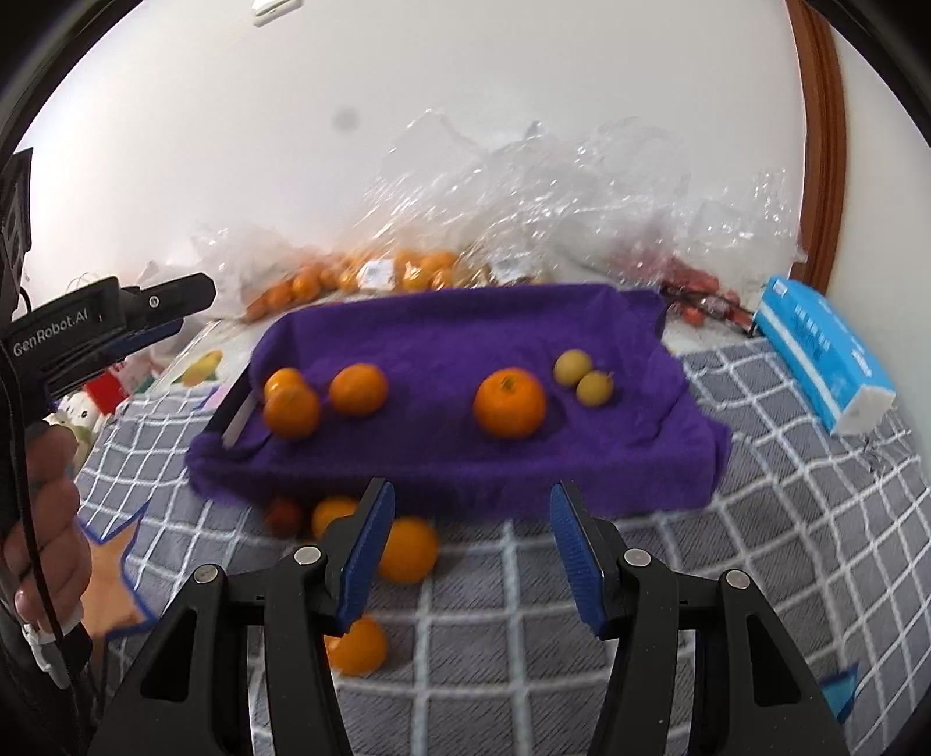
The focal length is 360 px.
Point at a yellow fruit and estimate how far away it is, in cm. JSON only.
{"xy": [574, 363], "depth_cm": 24.0}
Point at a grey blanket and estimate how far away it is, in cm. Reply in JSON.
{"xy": [493, 665], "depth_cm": 12.3}
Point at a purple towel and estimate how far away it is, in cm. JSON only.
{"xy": [645, 452], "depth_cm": 16.3}
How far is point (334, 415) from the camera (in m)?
0.253
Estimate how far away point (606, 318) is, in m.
0.292
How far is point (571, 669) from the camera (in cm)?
11.6
